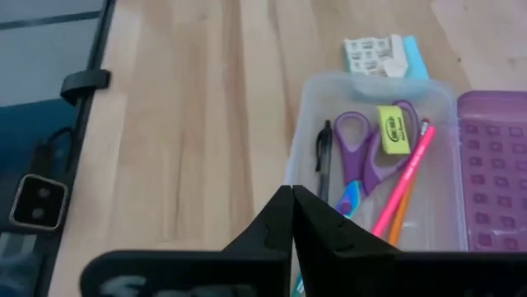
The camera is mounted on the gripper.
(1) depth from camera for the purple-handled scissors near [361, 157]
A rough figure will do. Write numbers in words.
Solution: Twenty-four centimetres.
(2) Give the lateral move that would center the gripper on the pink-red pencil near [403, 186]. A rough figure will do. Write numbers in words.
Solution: Right eleven centimetres.
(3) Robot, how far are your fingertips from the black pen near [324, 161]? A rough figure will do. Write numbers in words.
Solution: Fourteen centimetres.
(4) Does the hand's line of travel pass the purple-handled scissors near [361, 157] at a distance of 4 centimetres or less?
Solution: No.
